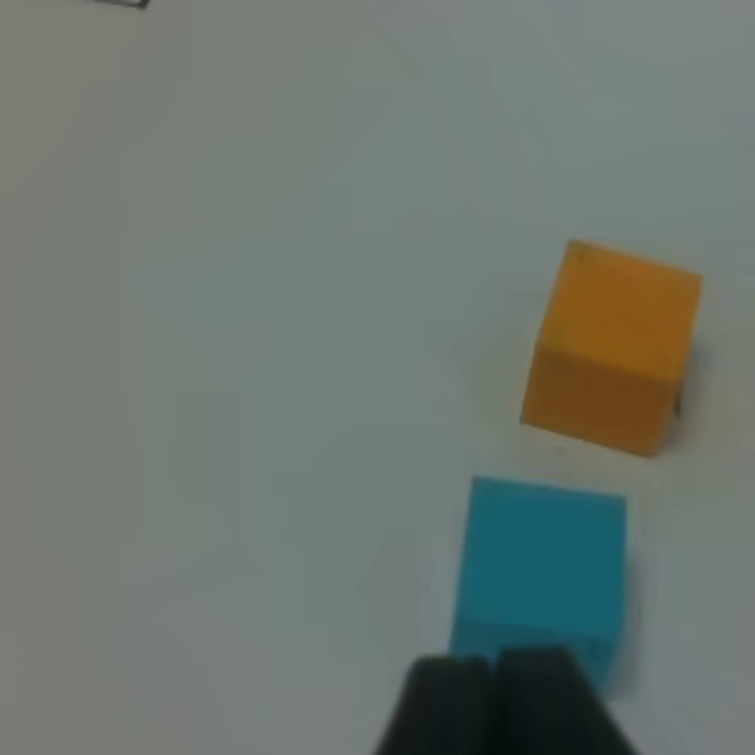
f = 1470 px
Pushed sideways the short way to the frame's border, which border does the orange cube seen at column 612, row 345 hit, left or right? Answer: right
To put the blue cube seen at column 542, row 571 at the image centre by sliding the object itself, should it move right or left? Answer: left
